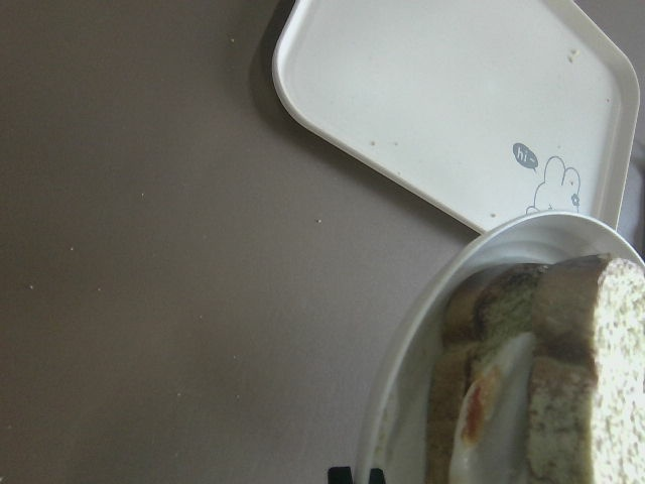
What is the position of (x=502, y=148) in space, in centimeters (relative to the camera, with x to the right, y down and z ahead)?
(13.0, -7.0, 34.1)

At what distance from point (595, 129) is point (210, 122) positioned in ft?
1.076

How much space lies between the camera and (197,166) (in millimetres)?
239

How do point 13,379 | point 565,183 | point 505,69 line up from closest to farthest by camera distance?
point 13,379 < point 505,69 < point 565,183

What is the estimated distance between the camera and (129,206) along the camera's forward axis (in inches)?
8.75

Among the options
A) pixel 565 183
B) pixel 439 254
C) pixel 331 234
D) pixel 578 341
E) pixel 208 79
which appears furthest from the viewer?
pixel 565 183

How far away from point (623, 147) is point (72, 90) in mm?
422

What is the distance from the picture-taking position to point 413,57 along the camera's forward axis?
309 mm

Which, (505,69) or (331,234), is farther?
(505,69)

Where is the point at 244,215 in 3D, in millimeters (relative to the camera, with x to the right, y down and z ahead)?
(-42, -16, 249)

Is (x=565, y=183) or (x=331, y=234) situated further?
(x=565, y=183)

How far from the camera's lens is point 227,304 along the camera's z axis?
240 mm

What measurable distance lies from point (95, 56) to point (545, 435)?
240mm

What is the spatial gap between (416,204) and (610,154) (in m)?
0.217

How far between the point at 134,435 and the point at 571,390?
0.183m

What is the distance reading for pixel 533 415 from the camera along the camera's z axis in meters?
0.140

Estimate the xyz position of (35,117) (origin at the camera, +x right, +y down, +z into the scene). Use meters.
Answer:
(-0.127, -0.056, 0.207)

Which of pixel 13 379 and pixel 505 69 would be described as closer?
pixel 13 379

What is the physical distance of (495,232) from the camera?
0.184 meters

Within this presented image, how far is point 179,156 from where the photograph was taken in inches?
9.26

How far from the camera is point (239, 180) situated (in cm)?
24.9

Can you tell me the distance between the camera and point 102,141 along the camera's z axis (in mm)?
219

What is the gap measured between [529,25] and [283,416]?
341 millimetres
